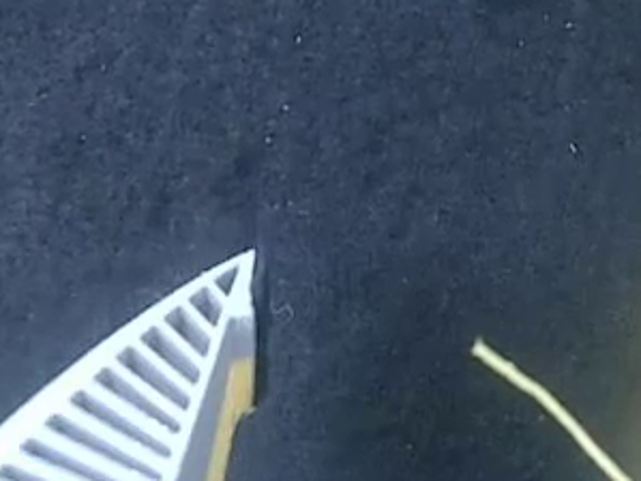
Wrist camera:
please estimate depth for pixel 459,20 Around 17.9 centimeters.
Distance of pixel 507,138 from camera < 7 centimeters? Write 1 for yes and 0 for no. 0
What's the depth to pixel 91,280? About 16.8 centimeters.
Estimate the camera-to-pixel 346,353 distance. I'd say 16.5 centimeters.
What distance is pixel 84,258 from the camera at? Estimated at 16.9 centimeters.
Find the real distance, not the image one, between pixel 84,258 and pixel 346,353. 4.7 centimeters or so.
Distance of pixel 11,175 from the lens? Estimated at 17.3 centimeters.
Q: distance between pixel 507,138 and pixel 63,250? I'd say 8.0 centimeters.
